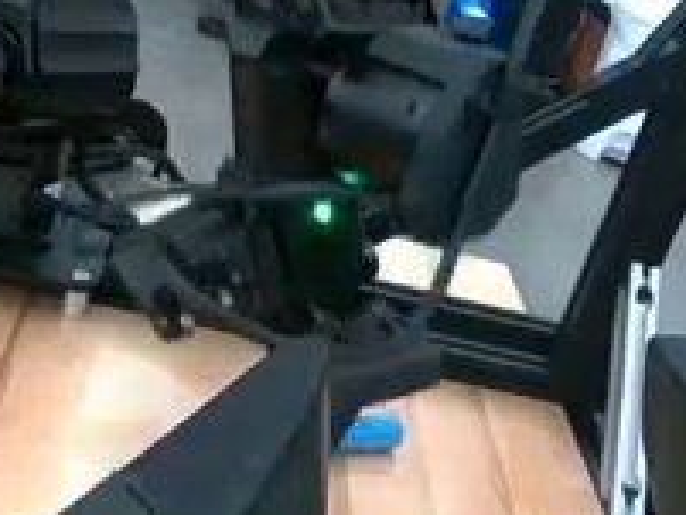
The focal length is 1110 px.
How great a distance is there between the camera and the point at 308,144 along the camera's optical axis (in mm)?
454

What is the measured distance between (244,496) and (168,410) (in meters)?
0.523

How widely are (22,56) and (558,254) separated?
2.265m

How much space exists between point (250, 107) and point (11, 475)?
0.202m

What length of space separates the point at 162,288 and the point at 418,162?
0.430 ft

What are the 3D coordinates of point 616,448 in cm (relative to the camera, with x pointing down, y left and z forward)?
(11.1, -16.0, 64.3)

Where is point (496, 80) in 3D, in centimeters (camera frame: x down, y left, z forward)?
(-6.7, -5.9, 41.4)

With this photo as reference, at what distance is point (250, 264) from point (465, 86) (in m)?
0.126

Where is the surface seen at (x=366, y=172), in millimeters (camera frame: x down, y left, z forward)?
(-34, -10, 433)

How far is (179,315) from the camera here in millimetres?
482

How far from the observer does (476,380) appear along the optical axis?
0.702m

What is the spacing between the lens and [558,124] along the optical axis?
0.633m

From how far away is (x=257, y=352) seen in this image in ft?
2.159

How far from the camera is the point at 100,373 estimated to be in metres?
0.598

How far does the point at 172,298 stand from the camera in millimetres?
475

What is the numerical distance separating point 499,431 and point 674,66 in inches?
9.34

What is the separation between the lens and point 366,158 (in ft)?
1.403

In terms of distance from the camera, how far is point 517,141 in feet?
1.406
